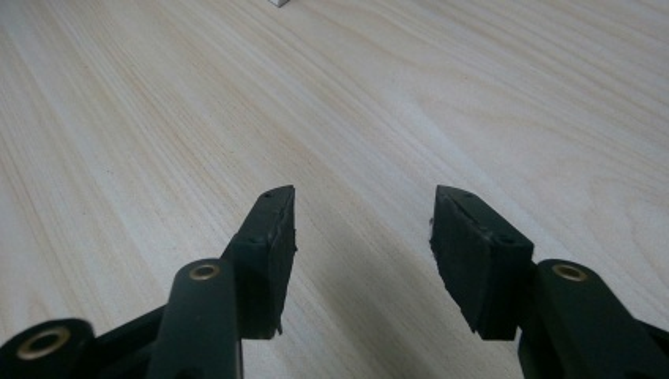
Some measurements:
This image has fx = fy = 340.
how far behind the point at 281,215, depth-wise, is the point at 578,142? (Unit: millimetres) Use a full sentence.

In this image, the point at 578,142 is behind the point at 281,215 by roughly 55 millimetres.

Which is the closer of the two, the point at 81,89 or the point at 530,185? Use a full sentence.

Comparing how far the point at 81,89 and the point at 530,185 are from the camera, the nearer is the point at 530,185.

What is the Euclidean distance between the point at 578,142 and the point at 516,319? (Unit: millimetres) Use a full sentence.

The point at 578,142 and the point at 516,319 are 100 millimetres apart.

Depth check: which is nearer the camera, the point at 131,49 or the point at 310,109? Use a full sentence.

In the depth comparison of the point at 131,49 and the point at 310,109, the closer one is the point at 310,109.

If I'm looking through this camera, how far away is the point at 516,319? (Unit: millimetres) Use a full sentence.

The point at 516,319 has a depth from the camera of 71 millimetres.

